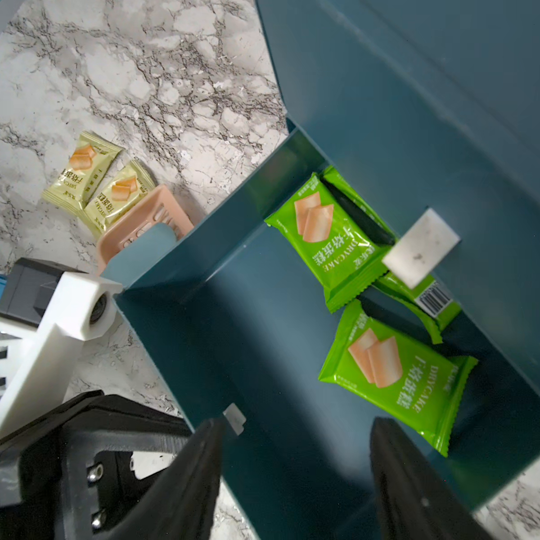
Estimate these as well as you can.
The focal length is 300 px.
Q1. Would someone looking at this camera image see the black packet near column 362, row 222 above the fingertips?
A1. Yes.

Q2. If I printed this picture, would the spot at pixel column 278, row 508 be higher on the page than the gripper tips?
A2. No.

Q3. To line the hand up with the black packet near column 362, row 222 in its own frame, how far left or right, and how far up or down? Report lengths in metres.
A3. Shift 0.050 m right and 0.021 m up.

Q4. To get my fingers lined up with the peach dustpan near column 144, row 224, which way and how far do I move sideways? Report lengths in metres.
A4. Should be 0.161 m left.

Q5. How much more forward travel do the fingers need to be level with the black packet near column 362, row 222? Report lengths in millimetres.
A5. About 140 mm, forward only.

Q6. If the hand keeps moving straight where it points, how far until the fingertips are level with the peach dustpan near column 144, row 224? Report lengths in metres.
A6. Approx. 0.251 m.

